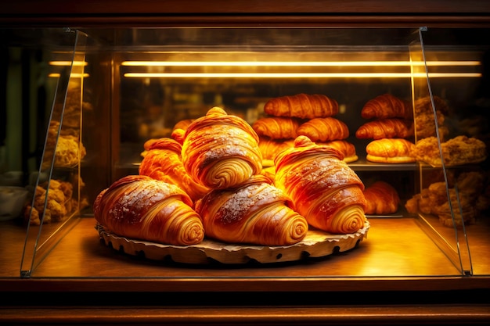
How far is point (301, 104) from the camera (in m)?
2.129
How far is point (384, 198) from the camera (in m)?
2.137
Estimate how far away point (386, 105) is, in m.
2.082
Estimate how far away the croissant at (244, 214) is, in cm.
158.8
